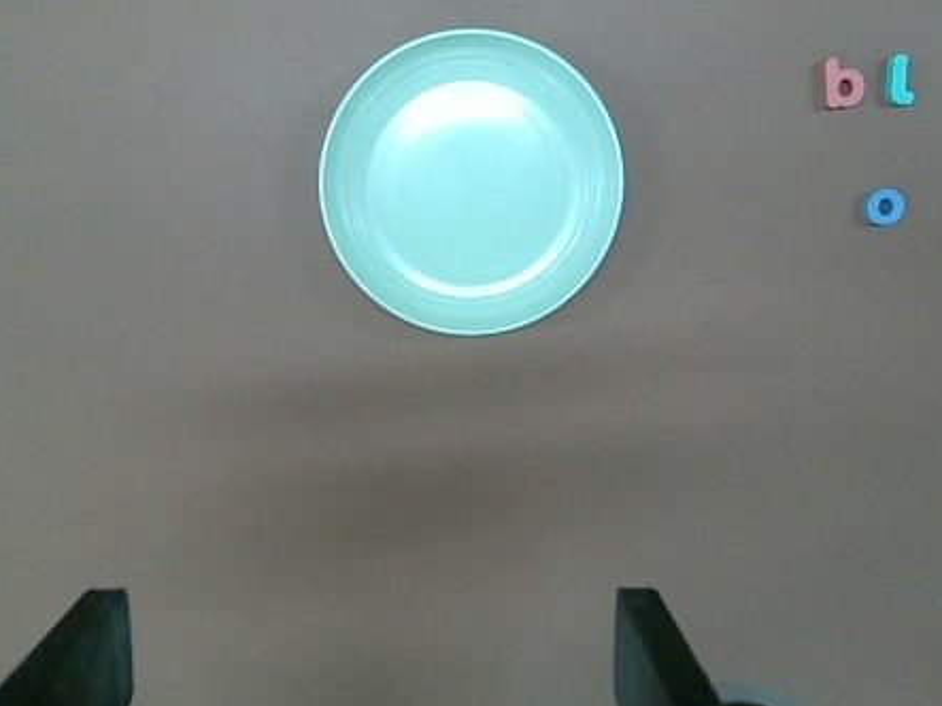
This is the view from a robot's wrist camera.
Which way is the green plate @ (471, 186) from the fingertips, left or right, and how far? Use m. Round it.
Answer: right: 0.04 metres
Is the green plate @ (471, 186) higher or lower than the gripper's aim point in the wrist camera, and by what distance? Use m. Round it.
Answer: up: 0.10 metres
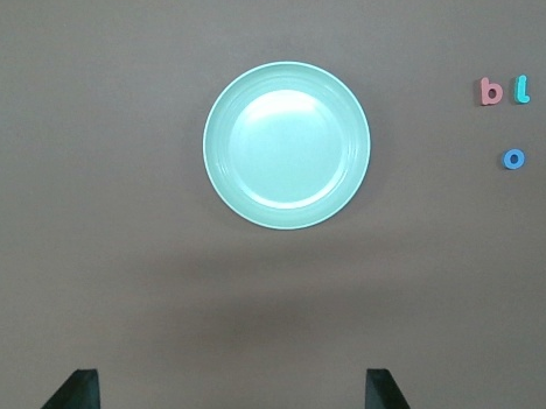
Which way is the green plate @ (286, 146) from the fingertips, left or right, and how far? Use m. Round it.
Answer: right: 0.04 metres
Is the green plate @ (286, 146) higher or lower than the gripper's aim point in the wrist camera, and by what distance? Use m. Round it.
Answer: up: 0.10 metres
